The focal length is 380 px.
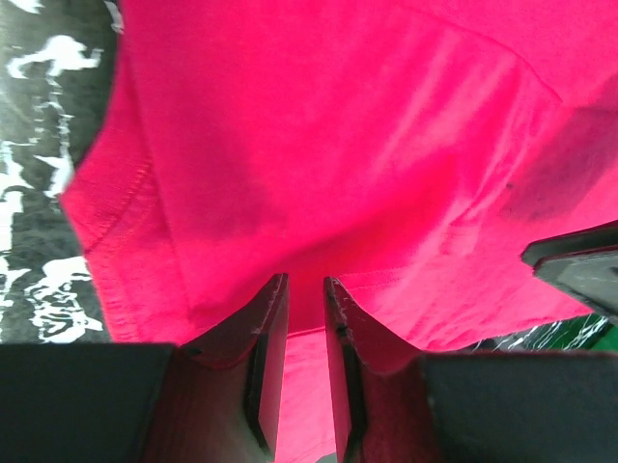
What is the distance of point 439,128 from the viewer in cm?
17.6

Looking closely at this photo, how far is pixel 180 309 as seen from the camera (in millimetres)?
173

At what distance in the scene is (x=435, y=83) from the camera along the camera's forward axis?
16.1cm

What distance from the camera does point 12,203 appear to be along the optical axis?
0.124 m

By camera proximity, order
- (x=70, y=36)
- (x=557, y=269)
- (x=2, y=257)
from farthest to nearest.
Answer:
(x=557, y=269) → (x=2, y=257) → (x=70, y=36)

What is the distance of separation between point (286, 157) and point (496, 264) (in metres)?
0.211

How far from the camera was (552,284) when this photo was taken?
0.692 feet

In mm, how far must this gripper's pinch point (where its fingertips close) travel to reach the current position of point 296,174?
45

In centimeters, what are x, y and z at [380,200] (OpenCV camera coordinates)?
(3.4, -1.7, 18.0)

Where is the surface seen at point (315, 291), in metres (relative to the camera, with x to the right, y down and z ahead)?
(0.002, 0.029, 0.191)

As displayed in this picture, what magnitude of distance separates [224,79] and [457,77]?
10.2 centimetres

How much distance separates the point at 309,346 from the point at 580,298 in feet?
0.514

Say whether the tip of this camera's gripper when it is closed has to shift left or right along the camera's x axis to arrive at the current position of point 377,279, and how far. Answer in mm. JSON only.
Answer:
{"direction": "right", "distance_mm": 36}

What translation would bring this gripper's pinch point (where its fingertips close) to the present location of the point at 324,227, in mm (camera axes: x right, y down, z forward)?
(9, -23, 28)

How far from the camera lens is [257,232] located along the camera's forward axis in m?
0.165

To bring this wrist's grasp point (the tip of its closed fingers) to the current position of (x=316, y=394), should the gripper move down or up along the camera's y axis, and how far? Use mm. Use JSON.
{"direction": "down", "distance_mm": 100}

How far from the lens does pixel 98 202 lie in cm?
13.1

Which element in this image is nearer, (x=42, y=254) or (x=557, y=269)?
(x=42, y=254)

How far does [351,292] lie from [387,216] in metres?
0.043

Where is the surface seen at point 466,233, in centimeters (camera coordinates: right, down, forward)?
(9.4, -0.1, 22.5)

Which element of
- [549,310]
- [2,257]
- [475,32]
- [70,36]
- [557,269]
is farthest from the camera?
[549,310]

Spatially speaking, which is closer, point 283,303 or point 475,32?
point 283,303

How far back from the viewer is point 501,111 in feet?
0.597

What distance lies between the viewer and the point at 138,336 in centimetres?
17.0

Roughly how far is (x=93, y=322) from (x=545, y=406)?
0.582 ft

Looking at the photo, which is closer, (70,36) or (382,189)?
(70,36)

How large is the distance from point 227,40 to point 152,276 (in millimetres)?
95
